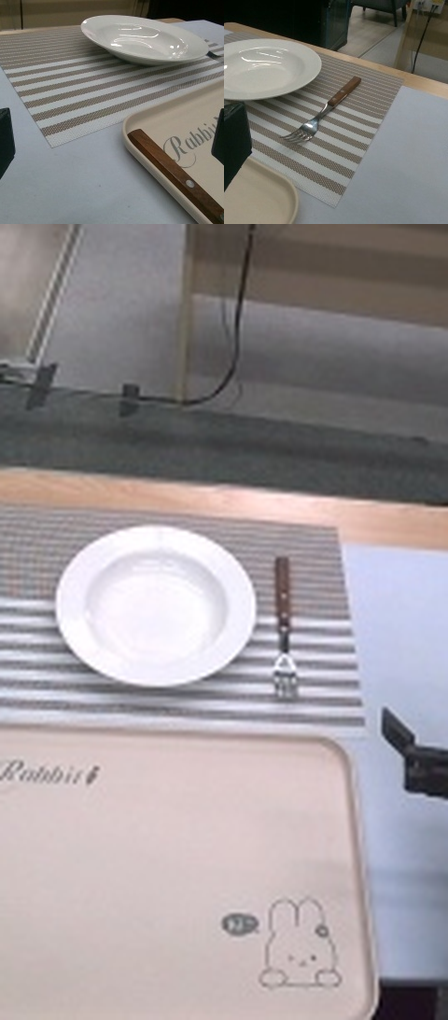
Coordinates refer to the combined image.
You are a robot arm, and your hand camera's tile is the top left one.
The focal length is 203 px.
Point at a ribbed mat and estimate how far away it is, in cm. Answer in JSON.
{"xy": [80, 84], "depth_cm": 26.1}
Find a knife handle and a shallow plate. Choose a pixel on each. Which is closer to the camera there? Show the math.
Knife handle: at (178, 175), depth ≈ 14.9 cm
Shallow plate: at (144, 37), depth ≈ 40.5 cm
Compare the depths: 14.9 < 40.5
Closer to the camera: knife handle
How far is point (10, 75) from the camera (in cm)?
26.3
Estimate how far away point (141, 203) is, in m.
0.145
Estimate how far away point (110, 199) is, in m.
0.145
